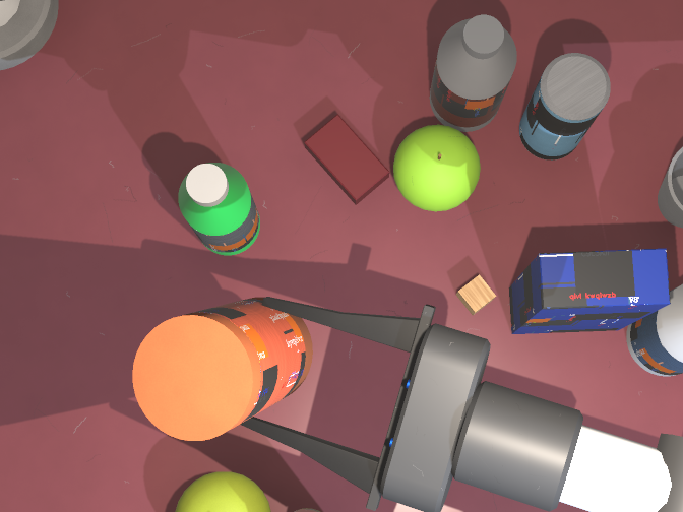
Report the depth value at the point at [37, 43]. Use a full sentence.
The range from the camera to the point at [37, 43] is 1072 millimeters.

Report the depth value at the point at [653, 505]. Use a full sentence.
The point at [653, 505] is at a depth of 651 millimeters.

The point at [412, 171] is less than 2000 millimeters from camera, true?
Yes.

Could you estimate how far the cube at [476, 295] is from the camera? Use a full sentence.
Relative to the camera, the cube at [476, 295] sits at a depth of 1026 millimeters.

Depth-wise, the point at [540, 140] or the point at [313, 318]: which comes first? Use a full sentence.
Out of the point at [540, 140] and the point at [313, 318], closest to the camera is the point at [313, 318].

